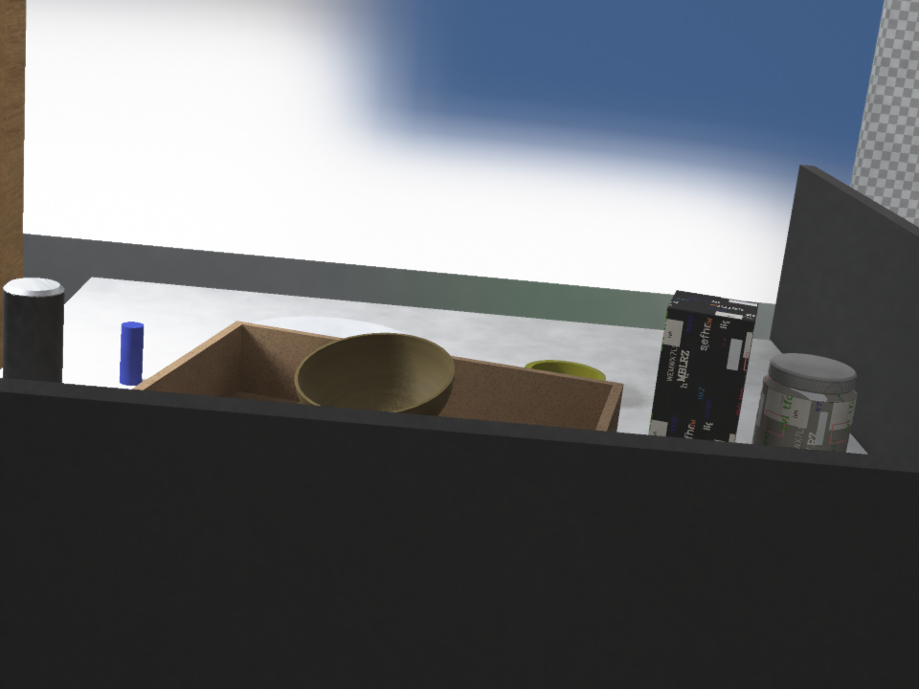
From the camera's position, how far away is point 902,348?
4.516ft

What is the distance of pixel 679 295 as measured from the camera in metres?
1.22

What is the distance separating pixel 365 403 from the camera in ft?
4.27

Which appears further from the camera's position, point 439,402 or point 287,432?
point 439,402

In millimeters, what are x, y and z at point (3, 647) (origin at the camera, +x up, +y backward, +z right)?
(-149, -676, -225)

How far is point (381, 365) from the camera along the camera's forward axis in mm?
1316

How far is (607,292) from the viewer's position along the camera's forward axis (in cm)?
575.7

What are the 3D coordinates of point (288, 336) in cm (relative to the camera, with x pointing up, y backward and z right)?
(0.8, -139.0, -17.3)

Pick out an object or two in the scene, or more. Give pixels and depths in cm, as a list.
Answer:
- cylinder (131, 353): 139.9 cm

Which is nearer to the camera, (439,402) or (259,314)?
(439,402)

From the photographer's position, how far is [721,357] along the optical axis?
1170mm

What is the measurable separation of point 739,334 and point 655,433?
0.12 meters

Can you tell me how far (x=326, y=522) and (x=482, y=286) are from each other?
4.98 meters

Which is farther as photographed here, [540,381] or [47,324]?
[540,381]

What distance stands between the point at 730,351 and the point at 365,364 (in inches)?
13.94

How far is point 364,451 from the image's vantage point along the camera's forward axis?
651 millimetres

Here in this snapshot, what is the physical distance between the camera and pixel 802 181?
1772 millimetres

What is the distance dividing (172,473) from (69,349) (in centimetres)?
89.9
